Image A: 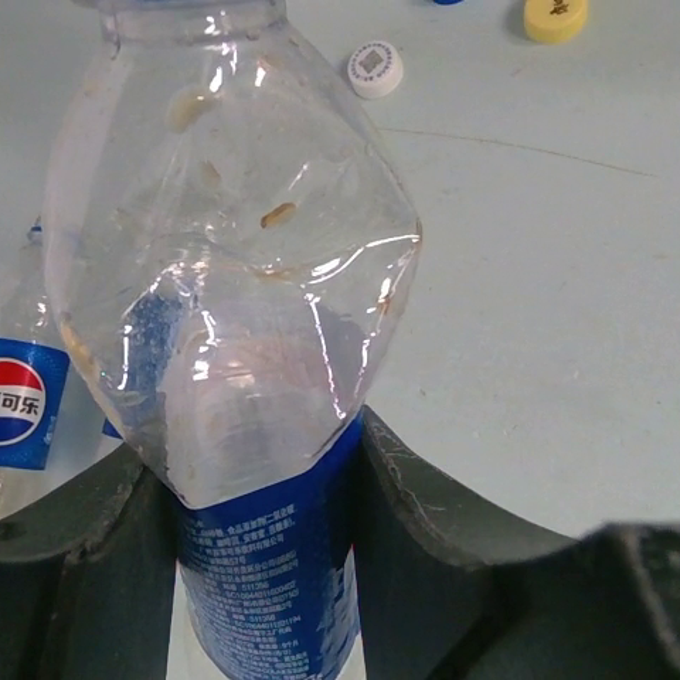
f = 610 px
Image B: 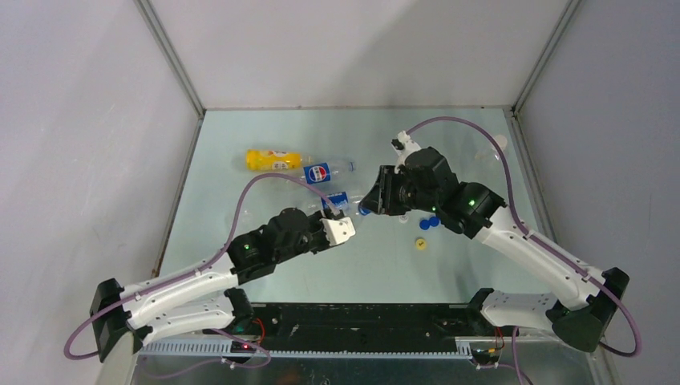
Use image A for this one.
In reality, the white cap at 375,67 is 3.0 cm wide.
